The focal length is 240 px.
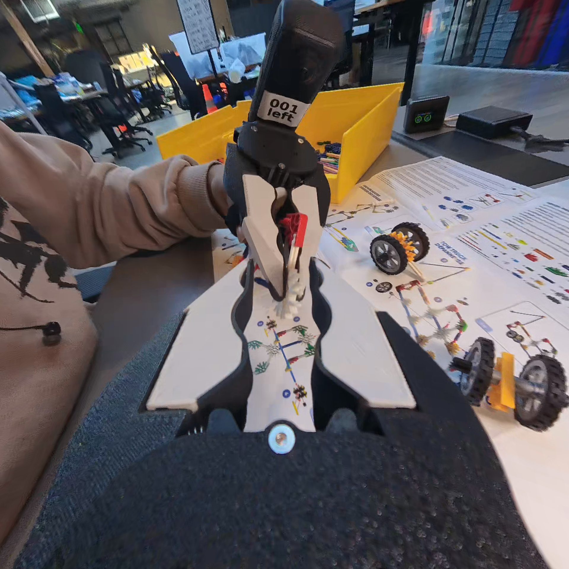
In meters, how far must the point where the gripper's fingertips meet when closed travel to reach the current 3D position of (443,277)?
0.19

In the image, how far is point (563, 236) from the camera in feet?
0.83

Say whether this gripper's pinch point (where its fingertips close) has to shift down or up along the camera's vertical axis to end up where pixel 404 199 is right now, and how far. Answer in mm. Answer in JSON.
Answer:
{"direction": "up", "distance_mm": 112}

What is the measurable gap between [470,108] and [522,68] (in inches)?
74.77

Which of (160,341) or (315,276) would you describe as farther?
(315,276)

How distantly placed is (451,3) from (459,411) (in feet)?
22.24

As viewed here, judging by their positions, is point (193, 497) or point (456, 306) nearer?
point (193, 497)

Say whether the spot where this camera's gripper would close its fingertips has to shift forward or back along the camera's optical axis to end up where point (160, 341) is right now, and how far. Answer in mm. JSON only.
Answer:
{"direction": "back", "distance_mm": 73}

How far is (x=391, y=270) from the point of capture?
25.5cm

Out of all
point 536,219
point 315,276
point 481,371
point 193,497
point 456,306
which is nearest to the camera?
point 193,497

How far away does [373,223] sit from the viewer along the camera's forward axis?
1.089 feet

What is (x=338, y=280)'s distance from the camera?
113 millimetres

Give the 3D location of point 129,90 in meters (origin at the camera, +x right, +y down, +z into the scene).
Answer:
(-2.620, -3.276, 4.032)

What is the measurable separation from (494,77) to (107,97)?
5.37m

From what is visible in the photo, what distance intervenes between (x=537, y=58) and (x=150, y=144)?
5.74m

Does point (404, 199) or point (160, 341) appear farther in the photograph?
point (404, 199)

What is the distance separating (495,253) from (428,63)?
668.9 centimetres

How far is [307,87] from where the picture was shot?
177mm

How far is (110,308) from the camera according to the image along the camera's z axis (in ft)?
1.03

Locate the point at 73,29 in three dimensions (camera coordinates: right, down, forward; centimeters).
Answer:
(-419.9, -507.2, 474.8)

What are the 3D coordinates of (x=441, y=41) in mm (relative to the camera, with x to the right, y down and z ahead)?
(2856, -4428, 4352)

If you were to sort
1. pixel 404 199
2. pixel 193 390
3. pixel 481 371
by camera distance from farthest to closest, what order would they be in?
pixel 404 199 → pixel 481 371 → pixel 193 390

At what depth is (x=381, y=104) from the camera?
383 mm

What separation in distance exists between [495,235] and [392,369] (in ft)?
1.00

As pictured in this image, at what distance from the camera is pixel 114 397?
0.208 ft

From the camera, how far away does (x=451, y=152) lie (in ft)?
1.44

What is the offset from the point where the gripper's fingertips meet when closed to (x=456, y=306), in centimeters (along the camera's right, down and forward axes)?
(16.0, 3.5, 6.9)
